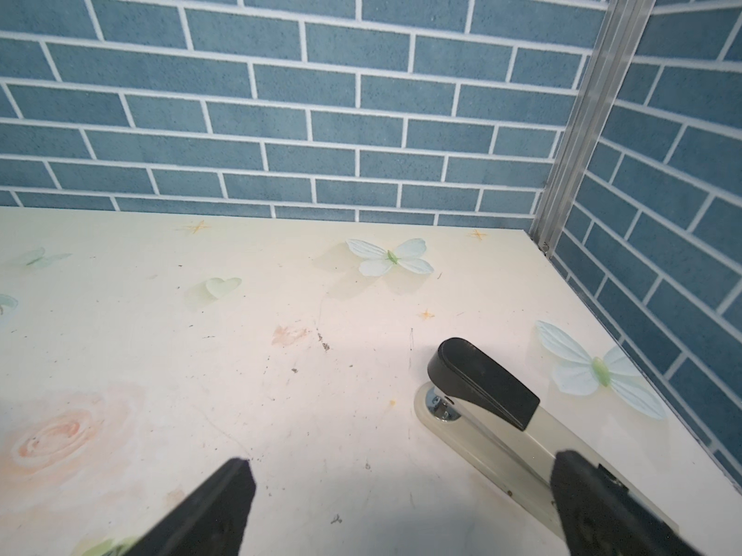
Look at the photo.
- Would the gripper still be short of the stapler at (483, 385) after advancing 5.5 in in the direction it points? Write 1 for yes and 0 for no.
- 0
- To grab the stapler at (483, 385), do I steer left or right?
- Right.
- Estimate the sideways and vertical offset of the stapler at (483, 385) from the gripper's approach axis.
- Right 2.0 in and down 1.6 in.
